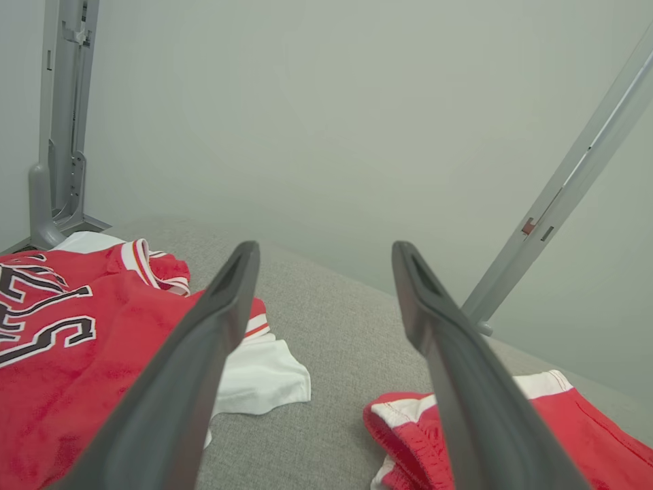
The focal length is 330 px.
Question: Let me know the depth of point (84,352).
[1] 10cm
[2] 20cm
Answer: 2

Question: Let me know the depth of point (530,226).
[1] 70cm
[2] 20cm
[3] 37cm
[4] 132cm
Answer: 1

Question: Let me know the depth of point (638,384).
[1] 309cm
[2] 42cm
[3] 81cm
[4] 159cm
Answer: 3

Question: Let me know the depth of point (512,297).
[1] 38cm
[2] 77cm
[3] 19cm
[4] 153cm
Answer: 2

Question: Let me know the depth of point (528,281).
[1] 39cm
[2] 20cm
[3] 75cm
[4] 10cm
Answer: 3

Question: Let me know the depth of point (537,211).
[1] 68cm
[2] 124cm
Answer: 1

